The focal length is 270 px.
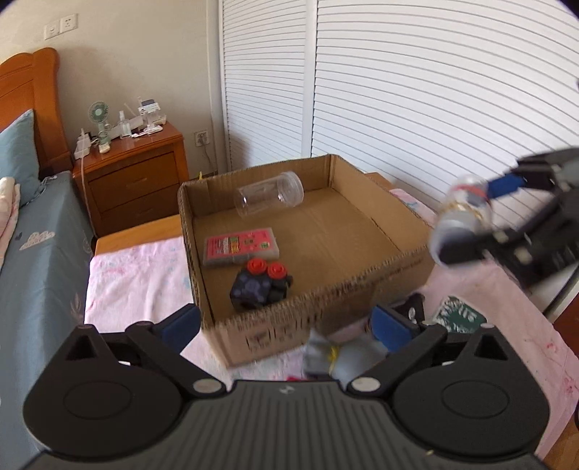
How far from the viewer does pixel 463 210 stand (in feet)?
0.482

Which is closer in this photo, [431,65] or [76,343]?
[76,343]

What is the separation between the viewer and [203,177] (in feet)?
5.077

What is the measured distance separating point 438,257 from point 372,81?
1.820ft

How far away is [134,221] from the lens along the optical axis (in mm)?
1029

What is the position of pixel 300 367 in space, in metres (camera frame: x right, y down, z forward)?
(0.013, 0.115, 0.229)

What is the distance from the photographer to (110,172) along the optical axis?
84.5cm

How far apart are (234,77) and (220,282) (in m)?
1.187

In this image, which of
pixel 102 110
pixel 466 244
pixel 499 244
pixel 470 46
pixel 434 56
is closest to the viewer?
pixel 499 244

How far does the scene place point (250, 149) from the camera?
1.248 meters

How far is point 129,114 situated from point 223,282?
125.3cm

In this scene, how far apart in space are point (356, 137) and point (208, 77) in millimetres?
1019

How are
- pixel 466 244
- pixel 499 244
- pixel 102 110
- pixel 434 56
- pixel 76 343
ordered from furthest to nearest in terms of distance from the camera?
pixel 102 110 > pixel 434 56 > pixel 466 244 > pixel 499 244 > pixel 76 343

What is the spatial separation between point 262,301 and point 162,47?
1.382m

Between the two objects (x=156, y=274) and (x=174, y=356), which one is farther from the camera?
(x=156, y=274)

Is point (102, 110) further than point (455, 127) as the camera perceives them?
Yes

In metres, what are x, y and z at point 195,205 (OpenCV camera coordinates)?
(-0.133, -0.055, 0.378)

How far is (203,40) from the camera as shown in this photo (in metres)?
1.062

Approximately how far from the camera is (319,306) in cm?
21.4

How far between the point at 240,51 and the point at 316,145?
646 millimetres

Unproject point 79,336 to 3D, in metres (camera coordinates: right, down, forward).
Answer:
(-0.075, 0.034, 0.072)

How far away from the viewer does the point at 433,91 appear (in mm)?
420

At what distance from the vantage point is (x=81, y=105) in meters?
0.866
